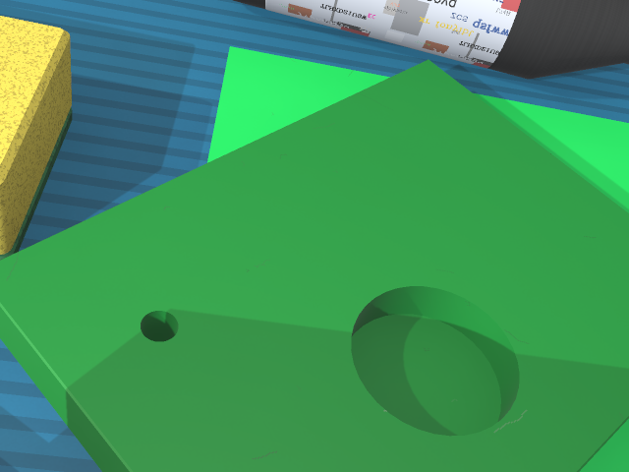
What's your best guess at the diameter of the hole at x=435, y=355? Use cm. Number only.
5.0
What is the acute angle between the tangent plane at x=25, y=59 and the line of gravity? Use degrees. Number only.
90
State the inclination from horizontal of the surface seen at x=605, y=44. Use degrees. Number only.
83
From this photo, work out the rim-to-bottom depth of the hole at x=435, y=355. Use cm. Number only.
1.5
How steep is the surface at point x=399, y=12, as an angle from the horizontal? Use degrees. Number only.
87
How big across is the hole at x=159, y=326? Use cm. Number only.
1.0
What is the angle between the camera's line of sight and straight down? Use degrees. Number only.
43
